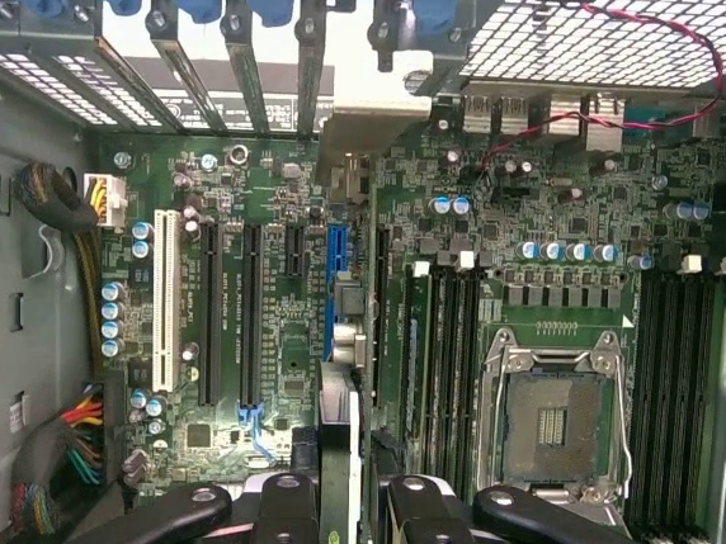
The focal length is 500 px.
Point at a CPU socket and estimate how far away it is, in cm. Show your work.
Location: (552, 410)
Edge pixels: (481, 412), (623, 417)
Size in pixels = √((623 - 481)² + (417 - 412)²) = 142 px
Actual size ≈ 7.7 cm
Distance = focal length × actual size / size in pixels = 500 × 7.7 / 142 = 27.1 cm
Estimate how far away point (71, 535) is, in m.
0.183
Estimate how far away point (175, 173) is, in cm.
24.1
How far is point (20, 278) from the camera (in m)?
0.189
